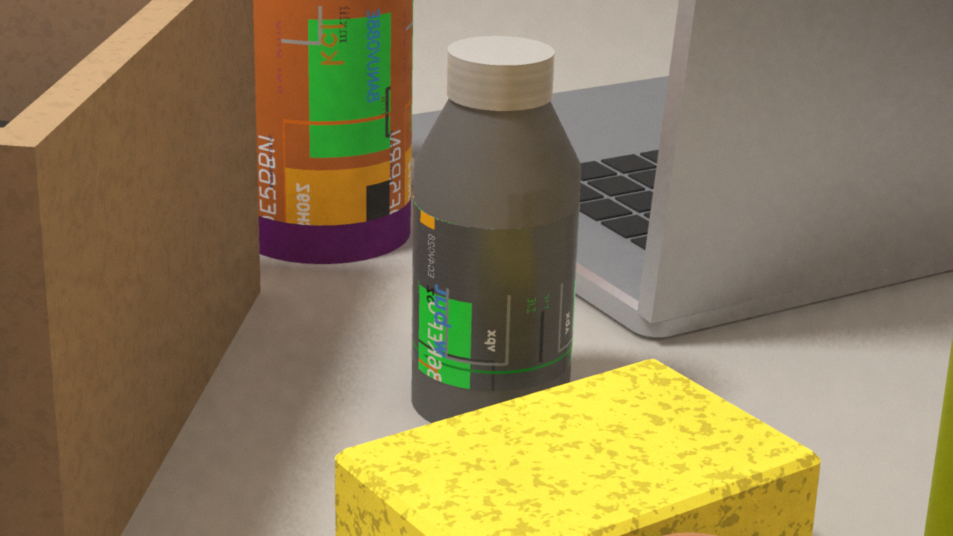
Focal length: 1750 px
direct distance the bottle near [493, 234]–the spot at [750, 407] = 10.5 cm
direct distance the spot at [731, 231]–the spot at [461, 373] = 11.4 cm
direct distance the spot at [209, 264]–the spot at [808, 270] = 20.3 cm
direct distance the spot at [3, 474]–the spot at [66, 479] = 1.4 cm
